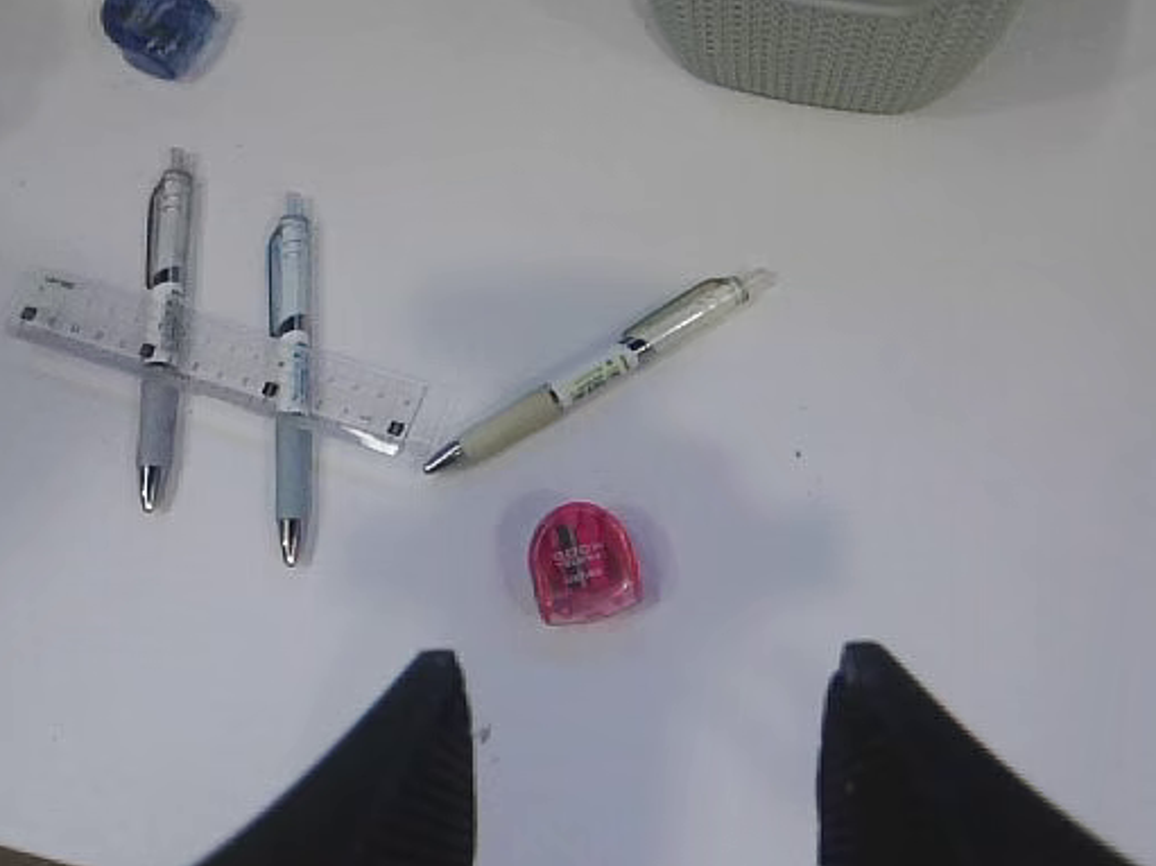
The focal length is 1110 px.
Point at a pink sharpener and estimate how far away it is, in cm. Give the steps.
Location: (587, 564)
Edges: (570, 502), (596, 621)
Size in the image = sqrt((596 - 570)^2 + (621 - 502)^2) = 122 px
Physical size ≈ 4.2 cm
Depth = focal length * physical size / size in the image = 1110 * 4.2 / 122 = 38.2 cm
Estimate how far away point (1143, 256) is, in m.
0.427
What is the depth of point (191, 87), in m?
0.465
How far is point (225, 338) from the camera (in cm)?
42.4
